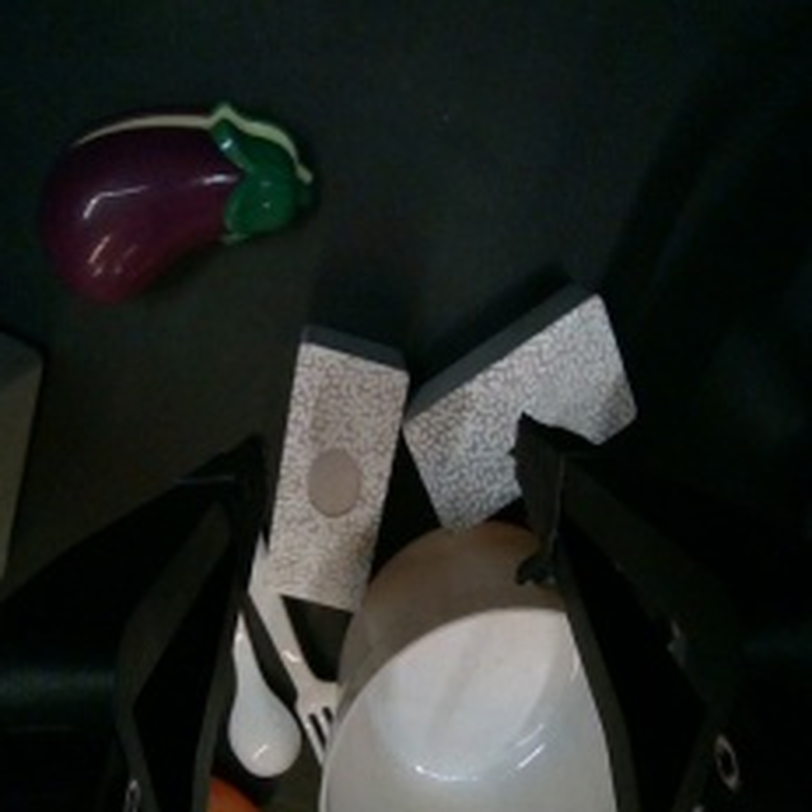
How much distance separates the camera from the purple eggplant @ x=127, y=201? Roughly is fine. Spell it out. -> six inches
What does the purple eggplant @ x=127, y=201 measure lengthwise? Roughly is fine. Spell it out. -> three inches
